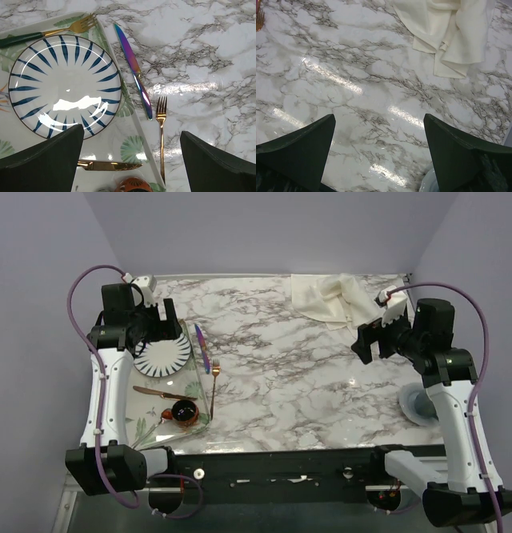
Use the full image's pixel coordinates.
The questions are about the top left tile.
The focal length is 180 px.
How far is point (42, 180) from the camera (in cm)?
9.2
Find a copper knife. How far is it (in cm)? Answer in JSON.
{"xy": [108, 165], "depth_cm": 37.3}
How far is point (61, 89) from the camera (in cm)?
34.8
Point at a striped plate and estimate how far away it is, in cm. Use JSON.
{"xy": [64, 85], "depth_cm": 34.9}
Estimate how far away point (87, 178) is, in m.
0.367
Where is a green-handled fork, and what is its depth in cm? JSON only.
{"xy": [40, 36], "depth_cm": 33.8}
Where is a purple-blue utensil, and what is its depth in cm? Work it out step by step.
Location: (132, 69)
Opposite edges: (119, 27), (152, 117)
Size in pixels = sqrt((152 - 119)^2 + (117 - 27)^2) = 96 px
Actual size: about 20.2 cm
Distance = focal length * actual size / size in pixels = 180 * 20.2 / 96 = 37.9 cm
